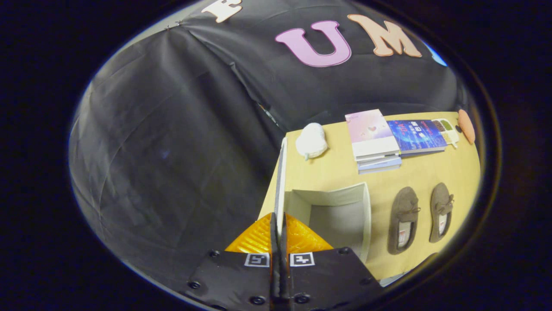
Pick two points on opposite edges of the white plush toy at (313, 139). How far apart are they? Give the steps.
Physical span ≈ 13.1 cm
Opposite edges: (296, 146), (325, 136)
Apparent span = sqrt((325 - 296)^2 + (146 - 136)^2) = 31 px
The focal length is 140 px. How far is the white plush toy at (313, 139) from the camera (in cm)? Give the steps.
Depth = focal length * physical span / apparent span = 140 * 13.1 / 31 = 59.2 cm
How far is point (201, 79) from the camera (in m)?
0.462
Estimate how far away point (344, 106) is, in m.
0.689
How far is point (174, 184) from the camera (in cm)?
40.9
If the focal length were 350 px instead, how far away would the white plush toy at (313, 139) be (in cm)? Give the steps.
Depth = focal length * physical span / apparent span = 350 * 13.1 / 31 = 147.9 cm
